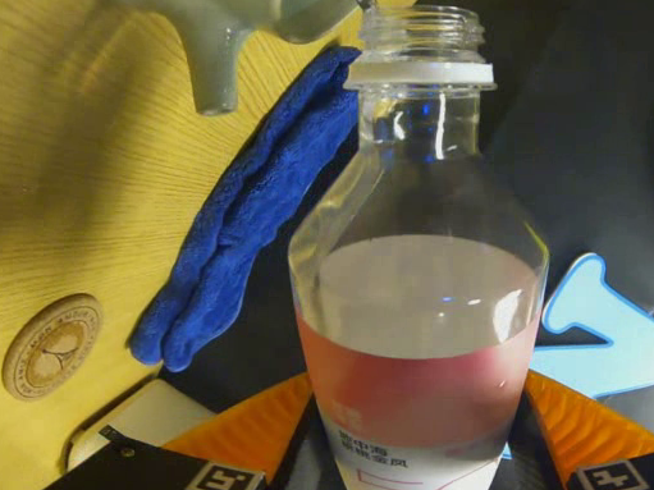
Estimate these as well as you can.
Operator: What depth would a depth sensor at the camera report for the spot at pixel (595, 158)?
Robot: 41.8 centimetres.
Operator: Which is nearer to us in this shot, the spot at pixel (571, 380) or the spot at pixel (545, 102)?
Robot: The spot at pixel (545, 102).
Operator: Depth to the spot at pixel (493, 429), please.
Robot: 8.6 centimetres.
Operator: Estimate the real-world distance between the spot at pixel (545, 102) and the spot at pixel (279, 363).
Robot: 52.2 centimetres.
